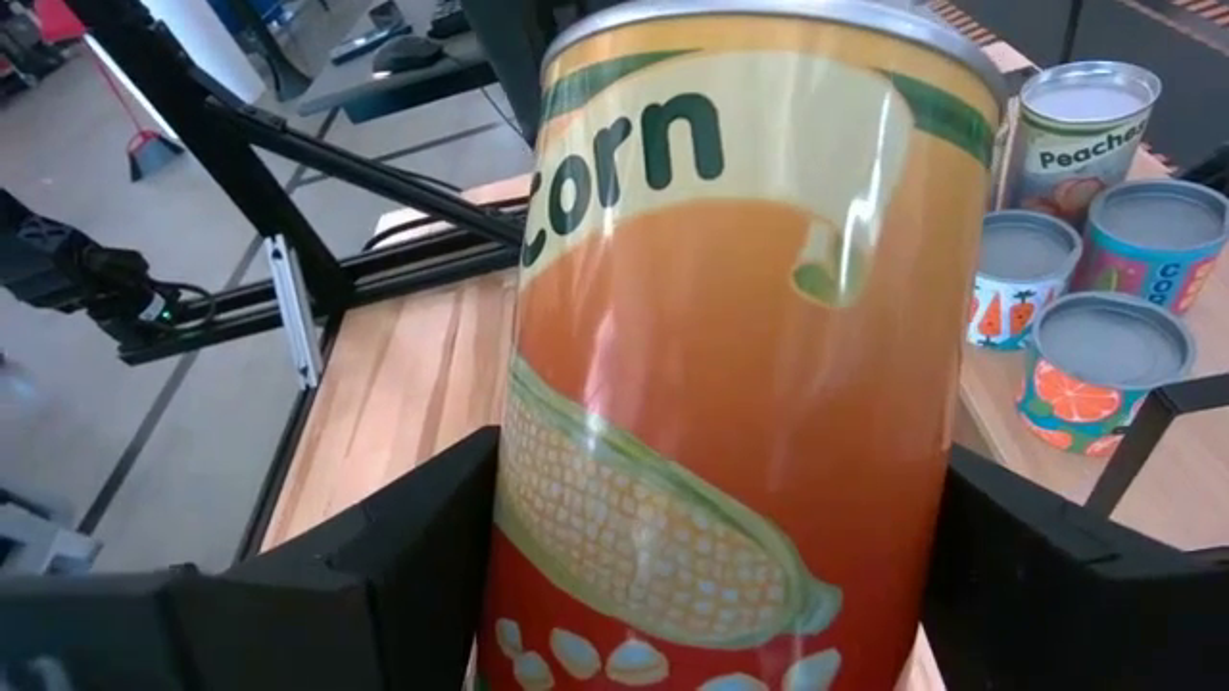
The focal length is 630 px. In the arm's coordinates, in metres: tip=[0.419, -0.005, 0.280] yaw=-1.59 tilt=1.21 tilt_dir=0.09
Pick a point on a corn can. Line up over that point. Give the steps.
Corn can: pixel (740, 365)
Where the gripper would land: (683, 455)
Offset right in the image ≈ 0.013 m
Offset up in the image ≈ -0.020 m (measured parallel to the ground, though from here the point appears above the landing spot)
Image right, in the arm's axes = (cos(yaw), sin(yaw)) = (cos(-1.59), sin(-1.59)) = (-0.019, -1.000)
Image up, in the arm's axes = (-sin(yaw), cos(yaw)) = (1.000, -0.019)
Move = offset right · image right + offset up · image up = 0.013 · (-0.019, -1.000) + (-0.020) · (1.000, -0.019) = (-0.020, -0.013) m
New position = tip + move = (0.419, -0.005) + (-0.020, -0.013) = (0.399, -0.018) m
Distance to move = √((-0.020)² + (-0.013)²) = 0.024 m
Lined up to begin with (within 0.02 m)? 0.024 ≥ 0.02, so no
